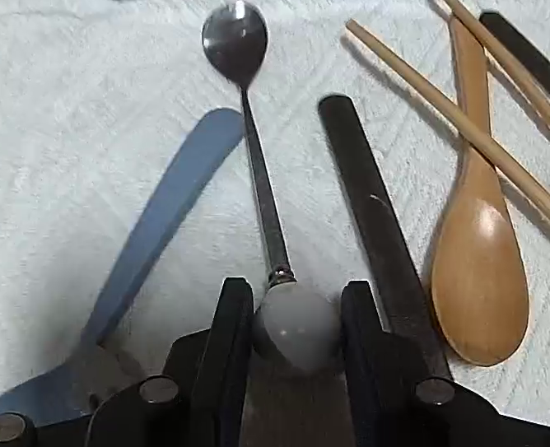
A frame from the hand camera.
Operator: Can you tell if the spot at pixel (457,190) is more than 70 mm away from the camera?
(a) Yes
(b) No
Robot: a
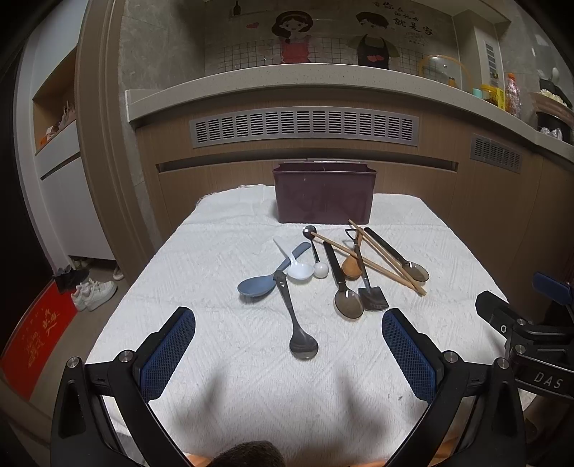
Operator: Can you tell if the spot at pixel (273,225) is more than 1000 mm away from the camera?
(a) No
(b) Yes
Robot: a
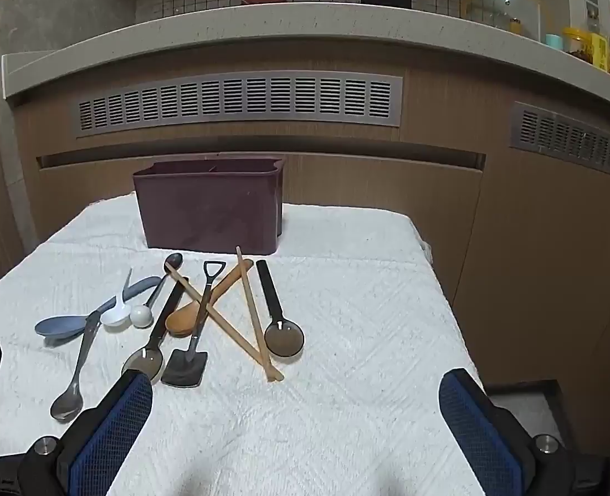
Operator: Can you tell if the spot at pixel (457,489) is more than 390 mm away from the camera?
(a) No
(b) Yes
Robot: a
